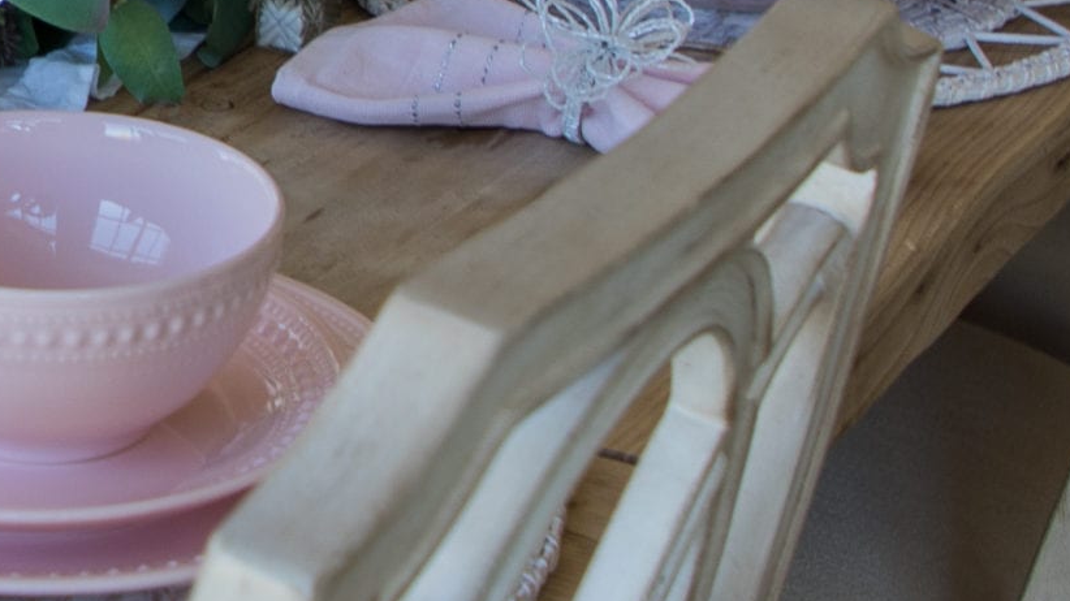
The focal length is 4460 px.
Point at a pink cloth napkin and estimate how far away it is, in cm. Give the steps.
Position in the image: (462, 74)
Edge pixels: (287, 63), (681, 90)
Size in the image = √((681 - 287)² + (90 - 63)²) = 395 px
Actual size ≈ 16.4 cm
Depth = focal length · actual size / size in the image = 4460 · 16.4 / 395 = 185.2 cm
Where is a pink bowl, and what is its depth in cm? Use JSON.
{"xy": [46, 271], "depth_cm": 156.6}
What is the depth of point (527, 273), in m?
1.155
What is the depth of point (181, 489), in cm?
147.8
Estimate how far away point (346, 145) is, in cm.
182.8
